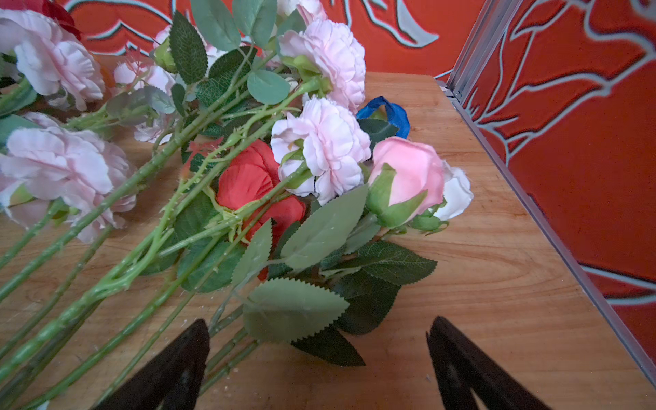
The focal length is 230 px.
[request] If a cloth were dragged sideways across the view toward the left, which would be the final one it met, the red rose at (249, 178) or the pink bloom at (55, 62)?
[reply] The pink bloom.
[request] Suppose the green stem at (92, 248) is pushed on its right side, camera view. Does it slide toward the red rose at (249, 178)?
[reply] No.
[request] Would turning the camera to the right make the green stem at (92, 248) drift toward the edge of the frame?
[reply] Yes.
